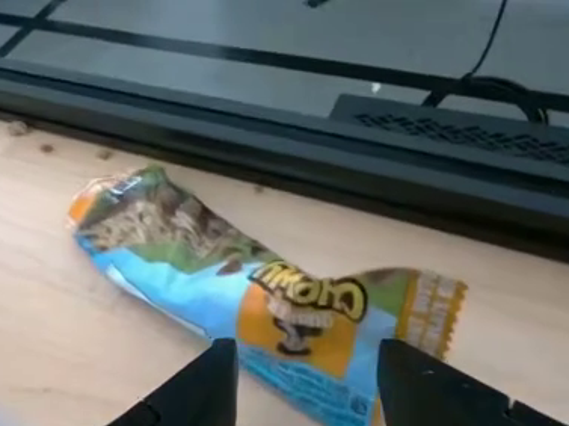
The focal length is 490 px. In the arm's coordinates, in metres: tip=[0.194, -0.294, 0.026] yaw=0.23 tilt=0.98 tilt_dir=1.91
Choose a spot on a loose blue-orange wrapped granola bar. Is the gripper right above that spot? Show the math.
Loose blue-orange wrapped granola bar: pixel (267, 308)
Where the gripper would land: (314, 385)
Offset right in the image: about -0.010 m
Offset up in the image: about 0.016 m
Image right, in the arm's axes = (cos(yaw), sin(yaw)) = (cos(0.23), sin(0.23)) = (0.974, 0.228)
Image up, in the arm's axes = (-sin(yaw), cos(yaw)) = (-0.228, 0.974)
Move = offset right * image right + offset up * image up = -0.010 * (0.974, 0.228) + 0.016 * (-0.228, 0.974) = (-0.013, 0.013) m
Goal = tip + move = (0.194, -0.294) + (-0.013, 0.013) = (0.181, -0.281) m
Distance to move = sqrt((-0.013)^2 + 0.013^2) = 0.018 m
Lined up (within 0.02 m)? 0.018 < 0.02, so yes
